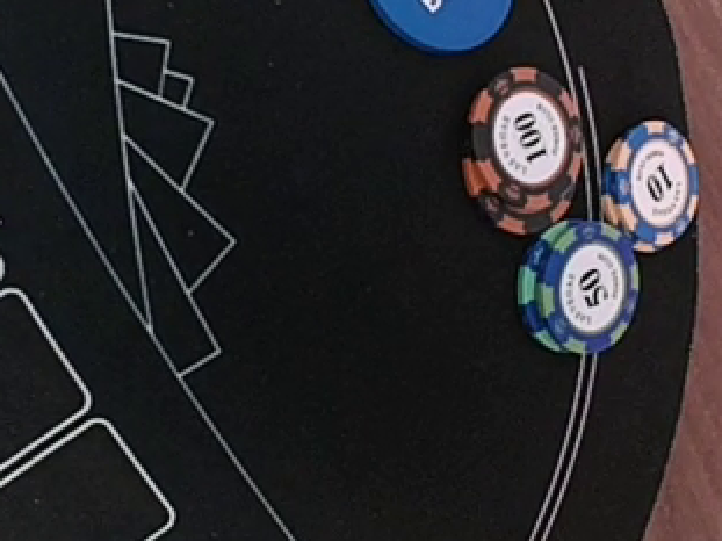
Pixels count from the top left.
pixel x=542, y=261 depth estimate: 0.221 m
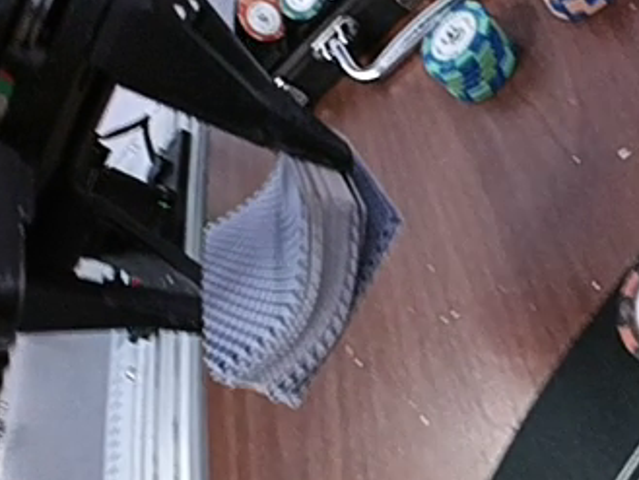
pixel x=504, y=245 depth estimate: 0.258 m
